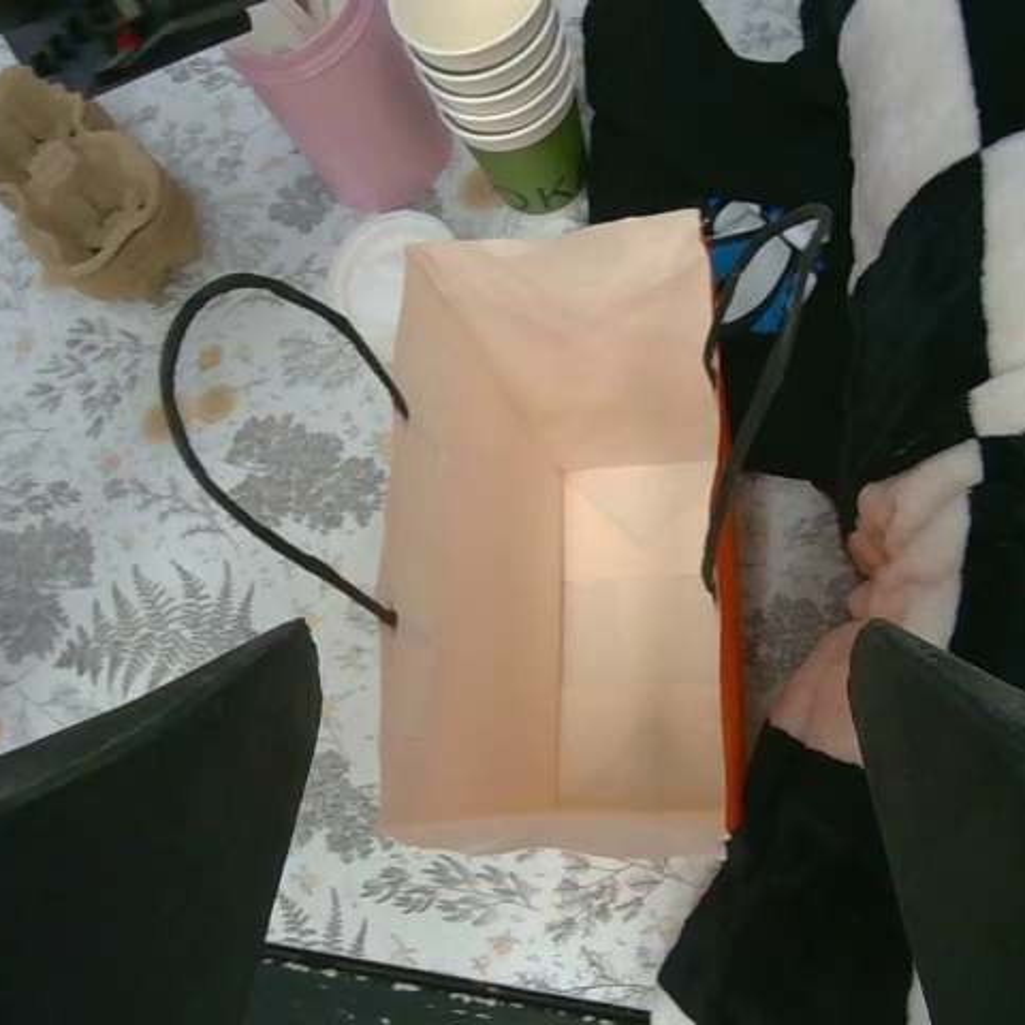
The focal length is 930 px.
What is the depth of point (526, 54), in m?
0.518
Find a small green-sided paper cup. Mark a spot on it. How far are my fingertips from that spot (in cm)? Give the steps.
Where the fingertips would meet: at (582, 637), depth ≈ 14.9 cm
Small green-sided paper cup: at (530, 161), depth ≈ 58.3 cm
Forward = object depth - fingertip depth = 58.3 - 14.9 = 43.4 cm
Right of the fingertips ≈ -3.5 cm
Down from the fingertips ≈ -24.7 cm
Straight-line distance = √(forward² + right² + down²) = √(43.4² + (-3.5)² + (-24.7)²) = 50.1 cm
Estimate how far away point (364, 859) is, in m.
0.560
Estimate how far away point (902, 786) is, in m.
0.123
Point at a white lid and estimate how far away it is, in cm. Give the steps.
Position in the image: (368, 261)
Edge pixels: (353, 323), (412, 212)
Size in the image = √((412 - 353)² + (323 - 212)²) = 126 px
Actual size ≈ 8.5 cm
Depth = focal length × actual size / size in the image = 930 × 8.5 / 126 = 62.7 cm
